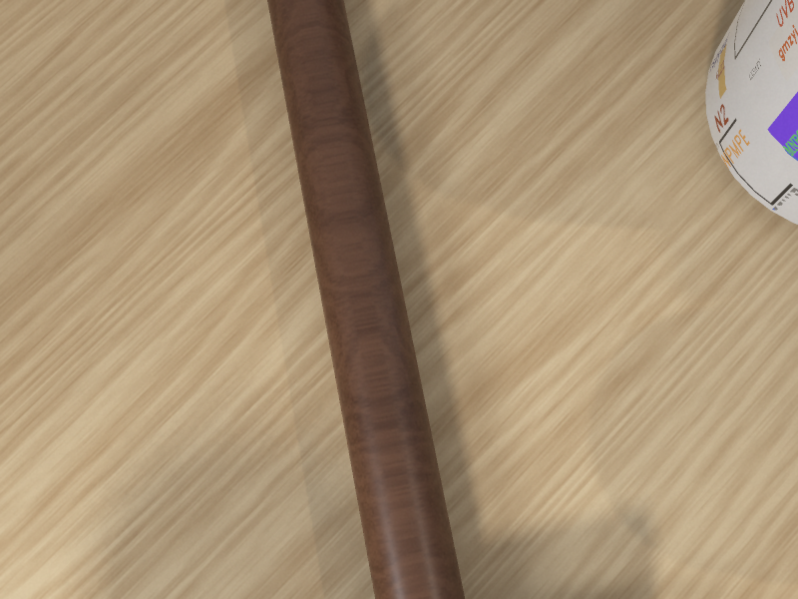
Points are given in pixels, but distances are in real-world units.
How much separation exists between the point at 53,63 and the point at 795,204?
249mm

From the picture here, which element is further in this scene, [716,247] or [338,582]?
[716,247]

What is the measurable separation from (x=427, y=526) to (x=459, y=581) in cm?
1.9

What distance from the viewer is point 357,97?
309mm

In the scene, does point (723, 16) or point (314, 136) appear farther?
point (723, 16)

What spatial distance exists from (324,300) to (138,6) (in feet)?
0.435

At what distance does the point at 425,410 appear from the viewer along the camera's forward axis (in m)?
0.288

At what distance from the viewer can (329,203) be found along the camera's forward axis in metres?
0.295

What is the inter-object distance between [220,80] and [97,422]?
12.1 cm

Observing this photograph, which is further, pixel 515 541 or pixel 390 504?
pixel 515 541

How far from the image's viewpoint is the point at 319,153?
300 millimetres

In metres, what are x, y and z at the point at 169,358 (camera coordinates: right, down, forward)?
(-0.073, 0.019, 0.310)

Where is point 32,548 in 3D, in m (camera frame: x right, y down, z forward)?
(-0.111, 0.075, 0.296)

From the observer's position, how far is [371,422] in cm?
27.8

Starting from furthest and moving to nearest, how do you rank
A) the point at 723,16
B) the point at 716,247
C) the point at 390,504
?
1. the point at 723,16
2. the point at 716,247
3. the point at 390,504

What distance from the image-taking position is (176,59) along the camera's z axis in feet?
1.104

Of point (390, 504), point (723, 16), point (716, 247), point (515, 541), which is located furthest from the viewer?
point (723, 16)

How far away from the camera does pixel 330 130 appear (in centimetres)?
30.1

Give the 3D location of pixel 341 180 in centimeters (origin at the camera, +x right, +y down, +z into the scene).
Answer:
(-1.7, -3.6, 29.6)

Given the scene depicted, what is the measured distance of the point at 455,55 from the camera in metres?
0.334

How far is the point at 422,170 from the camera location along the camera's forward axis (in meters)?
0.324

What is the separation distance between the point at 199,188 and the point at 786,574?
219 mm

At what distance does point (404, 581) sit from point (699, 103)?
0.184 m
